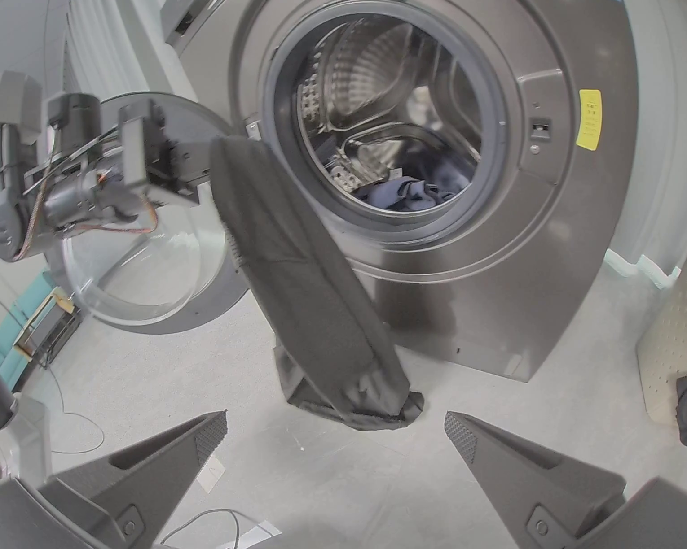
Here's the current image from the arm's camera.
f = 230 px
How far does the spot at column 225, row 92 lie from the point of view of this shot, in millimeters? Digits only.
302
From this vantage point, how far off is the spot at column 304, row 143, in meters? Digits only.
0.395
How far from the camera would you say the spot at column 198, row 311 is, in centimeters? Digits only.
42.6
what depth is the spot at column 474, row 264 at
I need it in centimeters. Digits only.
29.8
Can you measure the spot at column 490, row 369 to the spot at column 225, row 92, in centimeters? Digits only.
71.1
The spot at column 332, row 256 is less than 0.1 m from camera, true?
no
